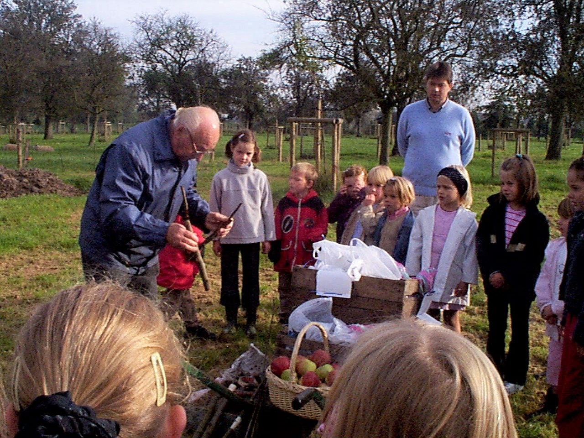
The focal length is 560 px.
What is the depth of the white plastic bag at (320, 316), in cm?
338.1
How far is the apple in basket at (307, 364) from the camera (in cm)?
295.3
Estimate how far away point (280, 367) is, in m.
3.057
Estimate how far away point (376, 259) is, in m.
3.541
